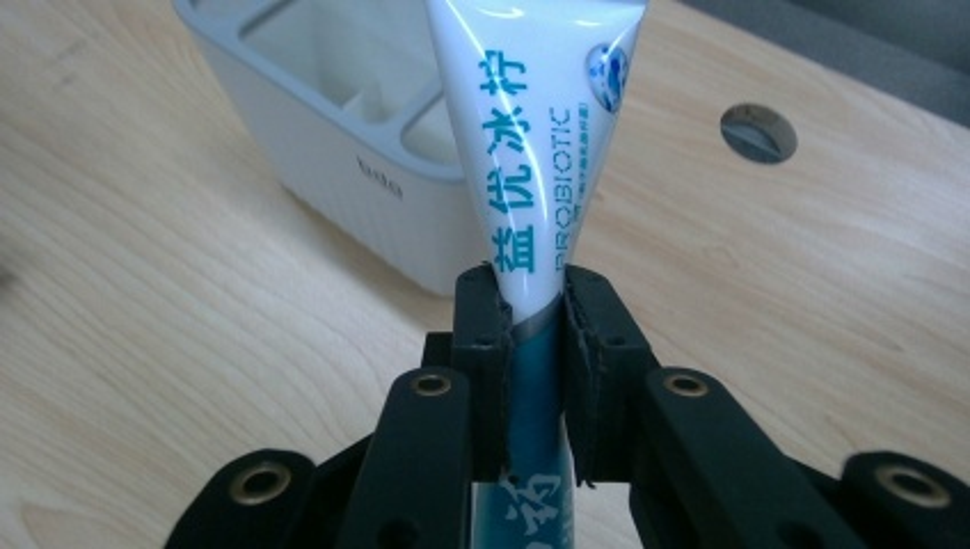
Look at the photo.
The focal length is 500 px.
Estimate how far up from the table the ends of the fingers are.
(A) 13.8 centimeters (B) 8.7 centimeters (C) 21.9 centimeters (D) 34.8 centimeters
A
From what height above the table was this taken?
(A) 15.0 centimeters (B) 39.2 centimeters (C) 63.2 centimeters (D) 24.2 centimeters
D
